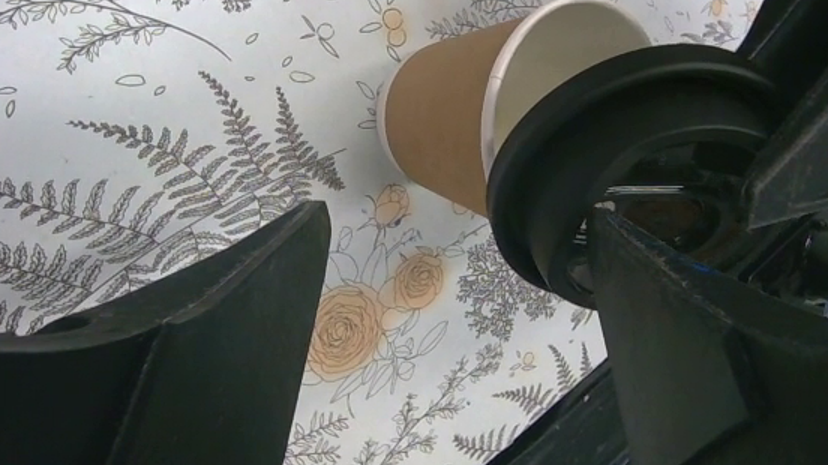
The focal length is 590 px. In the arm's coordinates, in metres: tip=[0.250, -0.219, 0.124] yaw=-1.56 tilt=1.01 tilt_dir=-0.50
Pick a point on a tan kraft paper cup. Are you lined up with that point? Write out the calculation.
Tan kraft paper cup: at (453, 101)
Going straight down, the gripper lands at: (293, 183)
Offset right in the image ≈ 0.023 m
Offset up in the image ≈ 0.031 m
Image right, in the arm's axes = (cos(yaw), sin(yaw)) = (cos(-1.56), sin(-1.56)) = (0.011, -1.000)
Image up, in the arm's axes = (-sin(yaw), cos(yaw)) = (1.000, 0.011)
Move = offset right * image right + offset up * image up = 0.023 * (0.011, -1.000) + 0.031 * (1.000, 0.011) = (0.031, -0.023) m
Goal = tip + move = (0.250, -0.219) + (0.031, -0.023) = (0.281, -0.242) m
Length of the move = sqrt(0.031^2 + (-0.023)^2) = 0.039 m
Lined up (within 0.02 m)? 0.039 >= 0.02, so no
